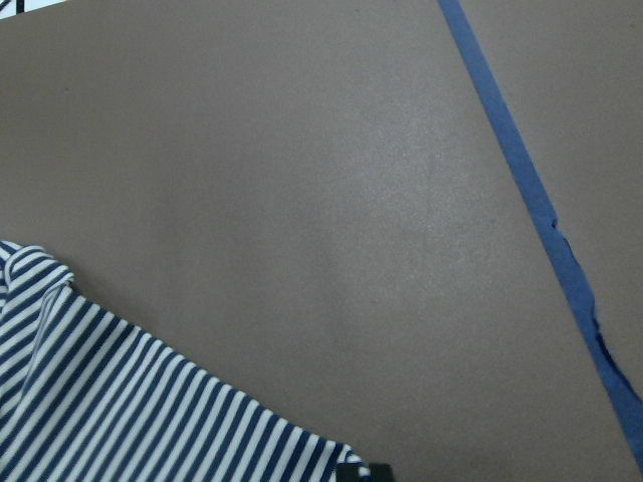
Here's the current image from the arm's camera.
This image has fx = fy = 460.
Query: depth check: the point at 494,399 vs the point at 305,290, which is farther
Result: The point at 305,290, I'd say.
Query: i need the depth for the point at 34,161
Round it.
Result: Somewhere near 25 cm.
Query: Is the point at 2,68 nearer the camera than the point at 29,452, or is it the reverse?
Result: That would be the point at 29,452.
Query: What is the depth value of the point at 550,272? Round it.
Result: The point at 550,272 sits about 18 cm away.
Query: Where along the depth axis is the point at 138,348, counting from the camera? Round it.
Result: About 19 cm from the camera.
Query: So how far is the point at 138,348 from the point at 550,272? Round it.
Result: Straight line: 17 cm.
